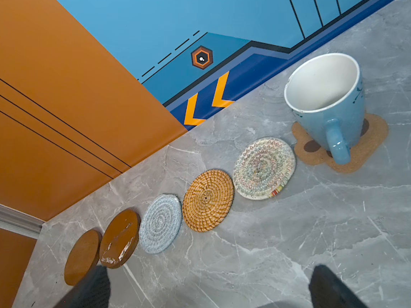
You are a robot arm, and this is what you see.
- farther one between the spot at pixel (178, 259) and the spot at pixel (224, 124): the spot at pixel (224, 124)
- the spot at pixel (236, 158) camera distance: 44.0 centimetres
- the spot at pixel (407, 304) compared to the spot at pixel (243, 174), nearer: the spot at pixel (407, 304)
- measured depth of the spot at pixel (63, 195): 74.5 centimetres
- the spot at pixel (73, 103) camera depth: 52.4 centimetres
